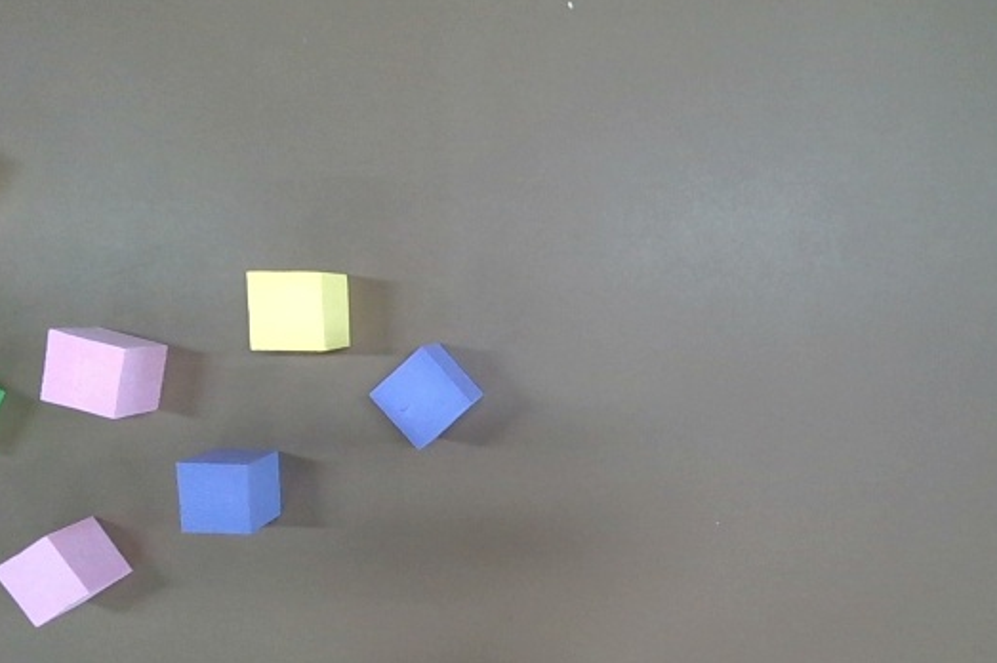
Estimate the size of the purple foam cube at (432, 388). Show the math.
True size ~ 7.0 cm
Opposite edges: (395, 423), (458, 365)
Apparent size = sqrt((458 - 395)**2 + (423 - 365)**2) = 86 px
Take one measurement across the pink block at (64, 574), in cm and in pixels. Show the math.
True size ~ 6.3 cm
Opposite edges: (42, 538), (81, 601)
Apparent size = sqrt((81 - 42)**2 + (601 - 538)**2) = 74 px
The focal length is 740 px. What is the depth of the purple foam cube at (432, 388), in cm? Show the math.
Depth = focal length * true size / apparent size = 740 * 7.0 / 86 = 60.2 cm
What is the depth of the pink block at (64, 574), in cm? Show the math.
Depth = focal length * true size / apparent size = 740 * 6.3 / 74 = 63.0 cm
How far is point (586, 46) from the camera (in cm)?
60.0
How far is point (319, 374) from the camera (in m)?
0.650
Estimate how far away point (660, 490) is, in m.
0.659
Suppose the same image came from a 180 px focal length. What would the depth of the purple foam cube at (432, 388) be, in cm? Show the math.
Depth = focal length * true size / apparent size = 180 * 7.0 / 86 = 14.7 cm
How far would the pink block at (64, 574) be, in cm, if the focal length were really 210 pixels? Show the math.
Depth = focal length * true size / apparent size = 210 * 6.3 / 74 = 17.9 cm
